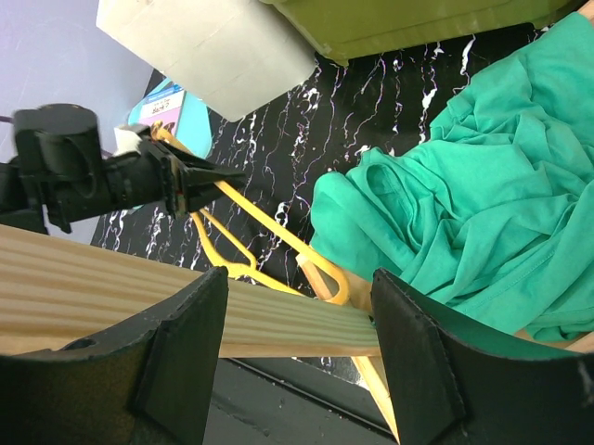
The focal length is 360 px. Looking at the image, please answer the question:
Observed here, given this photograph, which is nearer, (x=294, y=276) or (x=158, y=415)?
(x=158, y=415)

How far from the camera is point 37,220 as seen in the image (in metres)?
0.345

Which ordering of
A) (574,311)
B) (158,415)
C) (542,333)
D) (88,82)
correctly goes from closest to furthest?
(158,415)
(574,311)
(542,333)
(88,82)

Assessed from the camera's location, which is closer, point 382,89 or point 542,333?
point 542,333

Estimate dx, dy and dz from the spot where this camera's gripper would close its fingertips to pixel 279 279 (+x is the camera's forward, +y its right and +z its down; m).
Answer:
(0.358, -0.027, 0.055)

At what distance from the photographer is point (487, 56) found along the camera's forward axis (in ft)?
1.405

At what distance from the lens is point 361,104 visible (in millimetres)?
512

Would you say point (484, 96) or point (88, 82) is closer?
point (484, 96)

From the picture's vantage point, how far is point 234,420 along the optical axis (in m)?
0.480

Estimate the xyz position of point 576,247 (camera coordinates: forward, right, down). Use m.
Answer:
(0.273, 0.210, 0.016)

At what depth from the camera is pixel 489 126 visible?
33.2 centimetres

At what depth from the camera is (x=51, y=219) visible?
372 mm

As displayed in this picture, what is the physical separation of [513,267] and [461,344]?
27.5 centimetres

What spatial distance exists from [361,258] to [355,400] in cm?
16.1

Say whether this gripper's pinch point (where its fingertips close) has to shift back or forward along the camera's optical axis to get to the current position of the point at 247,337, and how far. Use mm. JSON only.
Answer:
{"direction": "forward", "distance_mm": 49}

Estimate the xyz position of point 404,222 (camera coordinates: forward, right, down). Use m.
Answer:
(0.379, 0.108, -0.004)

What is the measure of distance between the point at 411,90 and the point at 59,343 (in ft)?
1.553

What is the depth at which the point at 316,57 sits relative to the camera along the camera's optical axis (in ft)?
1.932

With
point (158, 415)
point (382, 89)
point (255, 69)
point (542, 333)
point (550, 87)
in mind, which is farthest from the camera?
point (255, 69)

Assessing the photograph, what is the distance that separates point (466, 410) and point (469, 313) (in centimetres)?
28.3

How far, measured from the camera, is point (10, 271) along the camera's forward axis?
0.123m

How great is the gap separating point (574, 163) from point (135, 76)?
936mm

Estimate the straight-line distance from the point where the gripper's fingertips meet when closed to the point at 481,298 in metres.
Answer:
0.229

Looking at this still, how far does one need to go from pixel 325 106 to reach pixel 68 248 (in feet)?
1.532

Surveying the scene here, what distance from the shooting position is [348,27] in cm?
44.7

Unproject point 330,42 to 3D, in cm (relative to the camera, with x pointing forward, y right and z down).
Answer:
(48.5, 4.0, -24.8)

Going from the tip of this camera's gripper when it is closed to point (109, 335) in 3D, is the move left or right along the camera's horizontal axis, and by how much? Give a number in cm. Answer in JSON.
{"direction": "left", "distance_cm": 4.1}
